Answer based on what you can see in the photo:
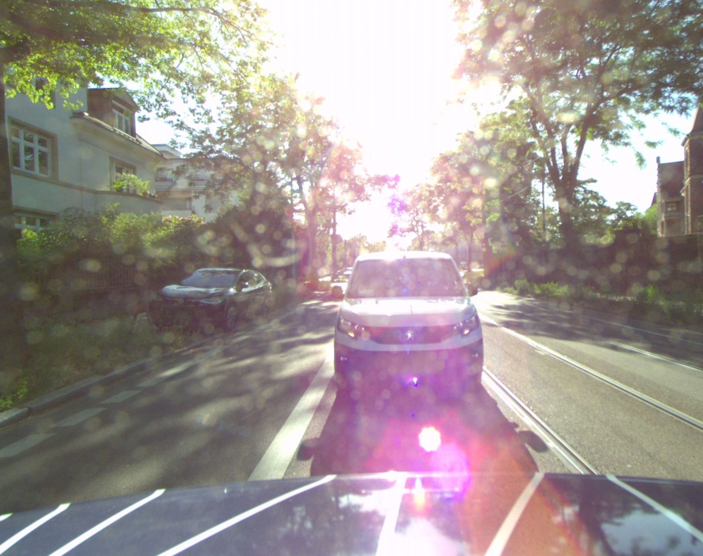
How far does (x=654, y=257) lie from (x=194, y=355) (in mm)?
15910

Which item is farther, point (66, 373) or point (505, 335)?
point (505, 335)

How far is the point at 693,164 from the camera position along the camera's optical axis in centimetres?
4913

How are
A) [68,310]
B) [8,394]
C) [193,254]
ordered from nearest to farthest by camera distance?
[8,394]
[68,310]
[193,254]

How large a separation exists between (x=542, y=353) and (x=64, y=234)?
12.3 metres

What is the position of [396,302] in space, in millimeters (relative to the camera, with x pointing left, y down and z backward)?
(-661, 327, -5527)

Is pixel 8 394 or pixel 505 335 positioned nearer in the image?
pixel 8 394

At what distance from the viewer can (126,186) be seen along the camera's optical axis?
21.0 m

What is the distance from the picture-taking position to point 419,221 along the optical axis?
71.5m

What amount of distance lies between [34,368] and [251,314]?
20.2ft

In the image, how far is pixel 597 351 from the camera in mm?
7345

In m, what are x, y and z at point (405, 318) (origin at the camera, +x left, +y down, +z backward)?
(-0.65, 0.47, -4.60)

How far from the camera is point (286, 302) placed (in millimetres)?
16931

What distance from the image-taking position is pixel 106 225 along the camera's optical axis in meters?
18.6

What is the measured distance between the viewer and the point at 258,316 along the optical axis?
42.6 feet

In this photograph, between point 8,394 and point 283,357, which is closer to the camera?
point 8,394

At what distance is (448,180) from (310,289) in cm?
1344

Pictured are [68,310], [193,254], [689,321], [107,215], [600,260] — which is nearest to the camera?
[689,321]

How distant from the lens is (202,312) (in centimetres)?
1023

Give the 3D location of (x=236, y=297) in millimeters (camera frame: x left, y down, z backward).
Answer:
(2951, 497, -11251)

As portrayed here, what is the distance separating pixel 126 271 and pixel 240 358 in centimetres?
813

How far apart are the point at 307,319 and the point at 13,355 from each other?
27.1 feet

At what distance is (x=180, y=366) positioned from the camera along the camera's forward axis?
7.90 metres
